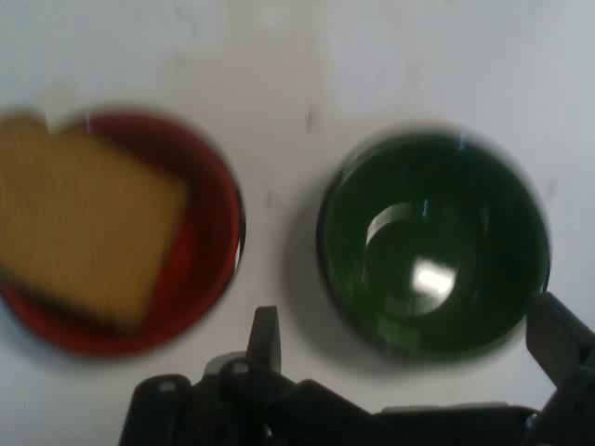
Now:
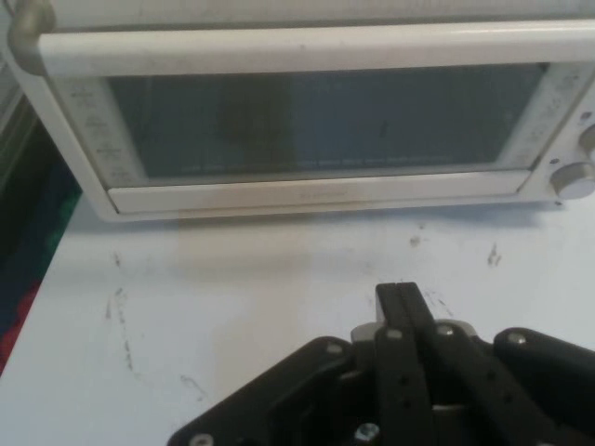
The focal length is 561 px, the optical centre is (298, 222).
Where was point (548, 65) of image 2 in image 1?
out of view
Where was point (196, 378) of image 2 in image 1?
[192, 19]
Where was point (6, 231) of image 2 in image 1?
out of view
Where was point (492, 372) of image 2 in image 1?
on the gripper
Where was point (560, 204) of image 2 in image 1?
out of view
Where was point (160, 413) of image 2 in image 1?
[150, 46]
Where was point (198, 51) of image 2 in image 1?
out of view
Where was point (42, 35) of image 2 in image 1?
out of view
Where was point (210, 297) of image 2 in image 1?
out of view
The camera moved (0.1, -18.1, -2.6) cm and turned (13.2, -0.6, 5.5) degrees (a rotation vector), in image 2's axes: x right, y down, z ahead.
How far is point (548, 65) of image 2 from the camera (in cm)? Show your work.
Same point in image 1: out of view, so can't triangulate
Depth by eye ≈ 41.3 cm
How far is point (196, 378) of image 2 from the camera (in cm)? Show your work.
Same point in image 1: (192, 19)
Lens distortion: small
Without the rotation = (192, 19) rotated by (-13.2, 0.6, -5.5) degrees = (191, 166)
Parallax in y = 166 - 378 = -212 px
Pixels from centre = 166 - 222 = -56 px
Depth = (focal length · move down - pixels from centre · move ahead) / parallax = (561 · (-18.1) - (-56) · (-2.6)) / (-212) = (-10154.1 - 145.6) / (-212) = -10299.7 / (-212) = 48.6 cm
